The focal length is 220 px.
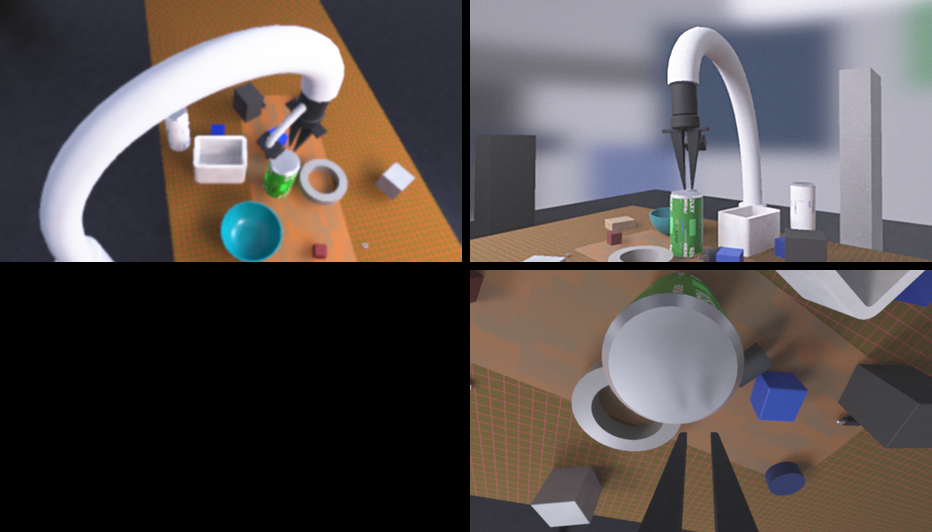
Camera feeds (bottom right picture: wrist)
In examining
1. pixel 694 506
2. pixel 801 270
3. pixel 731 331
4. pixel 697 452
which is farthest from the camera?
pixel 694 506

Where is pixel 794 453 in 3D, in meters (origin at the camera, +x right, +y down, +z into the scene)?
(0.138, 0.077, 0.318)

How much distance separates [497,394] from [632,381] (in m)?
0.234

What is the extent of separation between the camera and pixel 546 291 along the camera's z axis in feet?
0.604

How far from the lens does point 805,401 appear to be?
0.872ft

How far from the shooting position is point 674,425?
0.800ft

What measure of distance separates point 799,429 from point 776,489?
10.6 centimetres

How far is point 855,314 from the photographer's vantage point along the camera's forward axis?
13.6 cm

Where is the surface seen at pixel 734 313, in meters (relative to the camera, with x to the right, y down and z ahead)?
(0.032, -0.082, 0.203)

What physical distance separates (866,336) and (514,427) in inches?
16.19

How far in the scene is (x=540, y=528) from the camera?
76.69 inches

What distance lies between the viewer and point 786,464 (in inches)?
12.71

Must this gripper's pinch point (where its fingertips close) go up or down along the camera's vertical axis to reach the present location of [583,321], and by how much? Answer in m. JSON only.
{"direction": "up", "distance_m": 0.090}

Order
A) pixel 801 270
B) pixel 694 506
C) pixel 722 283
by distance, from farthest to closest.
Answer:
pixel 694 506
pixel 722 283
pixel 801 270

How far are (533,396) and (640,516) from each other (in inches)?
10.65

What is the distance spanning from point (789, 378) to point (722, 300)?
0.105 metres

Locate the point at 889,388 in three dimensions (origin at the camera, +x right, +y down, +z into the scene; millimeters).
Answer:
(175, -11, 202)

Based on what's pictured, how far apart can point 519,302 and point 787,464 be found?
364mm

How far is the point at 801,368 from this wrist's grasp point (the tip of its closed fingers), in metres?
0.183

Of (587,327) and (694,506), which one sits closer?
(587,327)

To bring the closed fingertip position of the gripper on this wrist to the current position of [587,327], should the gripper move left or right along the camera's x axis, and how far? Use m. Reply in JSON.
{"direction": "left", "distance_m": 0.105}

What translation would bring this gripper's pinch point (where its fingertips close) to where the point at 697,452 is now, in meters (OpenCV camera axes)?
(-0.004, 0.056, 0.200)

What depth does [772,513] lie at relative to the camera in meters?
0.411

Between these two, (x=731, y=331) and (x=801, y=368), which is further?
(x=801, y=368)

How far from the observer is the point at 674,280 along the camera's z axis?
0.123 metres

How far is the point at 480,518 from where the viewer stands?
180.4cm
